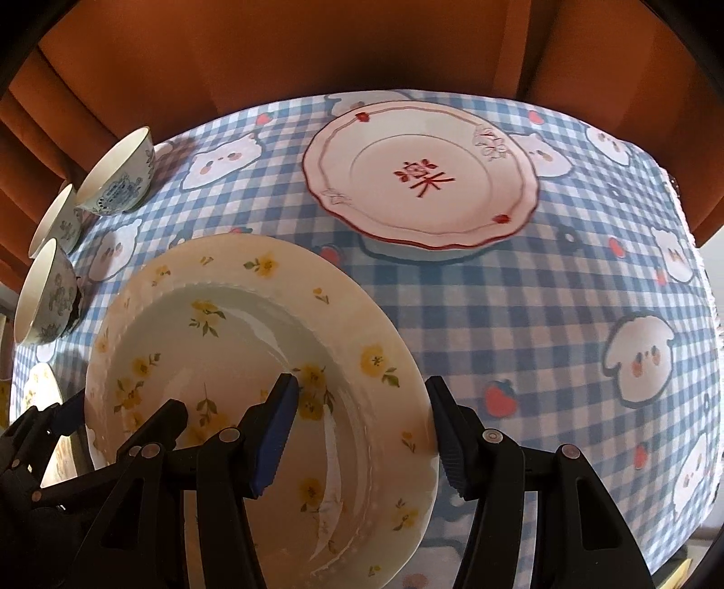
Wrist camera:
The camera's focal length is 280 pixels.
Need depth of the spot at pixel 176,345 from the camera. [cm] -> It's 12.8 cm away.
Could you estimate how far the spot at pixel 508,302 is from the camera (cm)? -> The spot at pixel 508,302 sits about 16.2 cm away.
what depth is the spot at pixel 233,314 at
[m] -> Close to 0.124 m.
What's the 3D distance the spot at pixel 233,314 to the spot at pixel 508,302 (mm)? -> ~161 mm
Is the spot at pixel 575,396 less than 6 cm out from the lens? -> No
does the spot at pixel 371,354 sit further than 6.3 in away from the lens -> No
